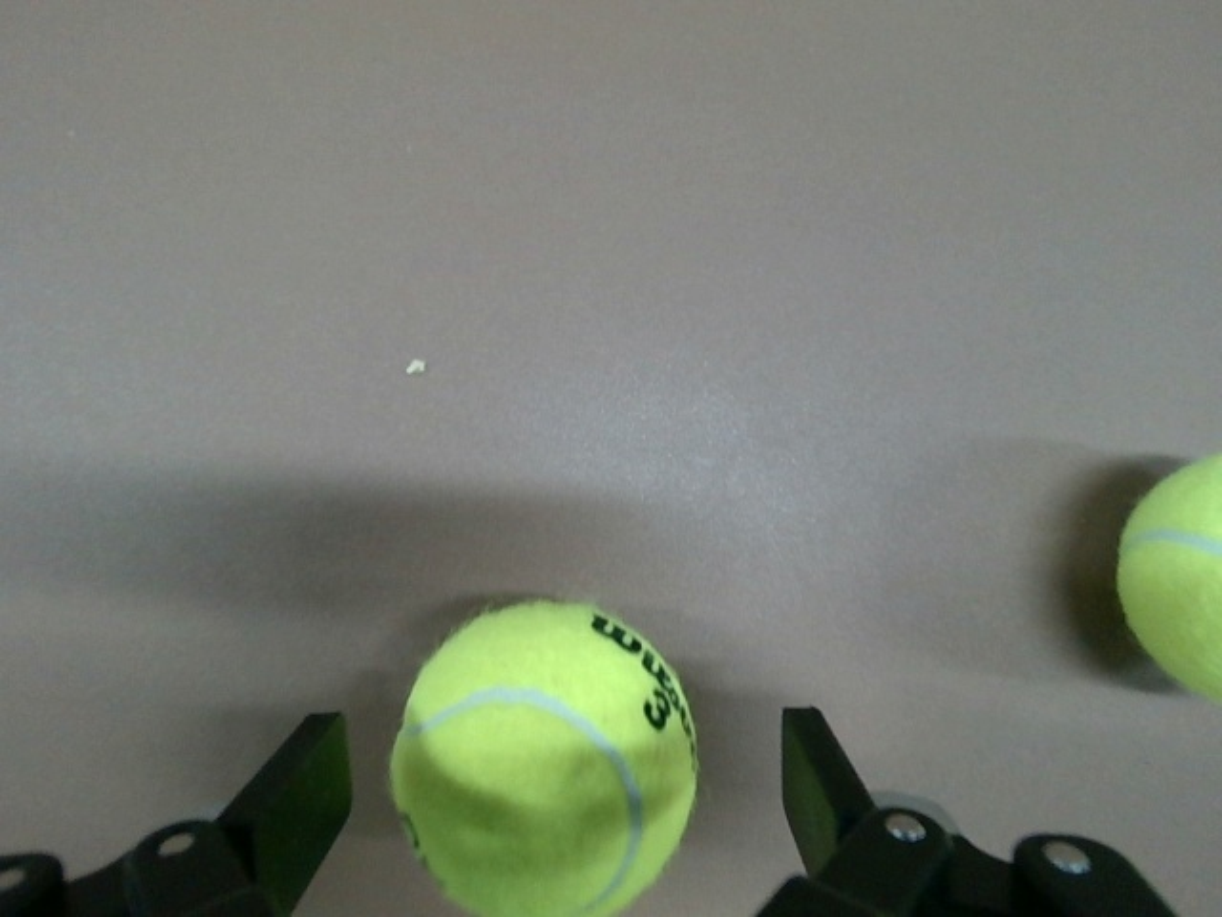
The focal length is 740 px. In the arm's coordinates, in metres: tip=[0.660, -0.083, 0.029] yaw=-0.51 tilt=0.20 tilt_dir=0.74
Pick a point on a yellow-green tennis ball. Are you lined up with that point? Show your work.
Yellow-green tennis ball: pixel (1169, 577)
Where the gripper would land: (567, 730)
Error right in the image ~ 0.145 m
Error up in the image ~ 0.030 m
Image right, in the arm's axes = (cos(yaw), sin(yaw)) = (cos(-0.51), sin(-0.51)) = (0.873, -0.488)
Image up, in the arm's axes = (-sin(yaw), cos(yaw)) = (0.488, 0.873)
Move = error right * image right + error up * image up = 0.145 * (0.873, -0.488) + 0.030 * (0.488, 0.873) = (0.141, -0.045) m
Target = tip + move = (0.660, -0.083) + (0.141, -0.045) = (0.801, -0.128) m
Distance to move = sqrt(0.141**2 + (-0.045)**2) = 0.148 m
Lined up (within 0.02 m)? 0.148 >= 0.02, so no
